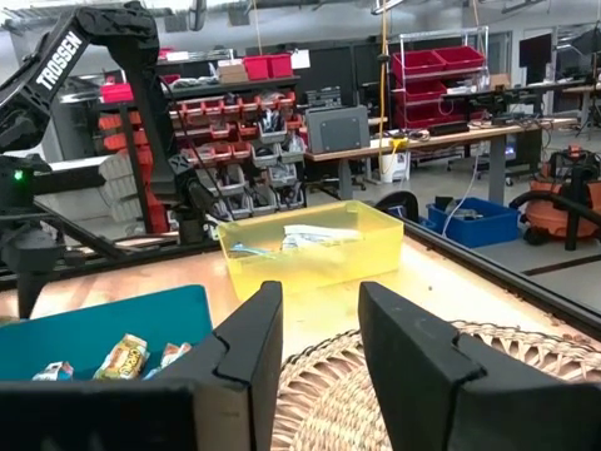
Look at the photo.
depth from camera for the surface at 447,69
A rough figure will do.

It's 14 feet away.

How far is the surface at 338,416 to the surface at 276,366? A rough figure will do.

My estimate is 1 foot.

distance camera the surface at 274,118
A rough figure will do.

Approximately 8 feet.

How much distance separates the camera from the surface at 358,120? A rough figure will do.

Its depth is about 8 feet.

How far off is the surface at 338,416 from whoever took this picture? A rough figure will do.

1 foot from the camera.

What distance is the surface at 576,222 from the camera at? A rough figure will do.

Around 9 feet.

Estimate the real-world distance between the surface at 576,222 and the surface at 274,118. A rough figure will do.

About 7 feet, straight-line.

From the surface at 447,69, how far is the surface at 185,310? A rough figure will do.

Roughly 15 feet in a straight line.

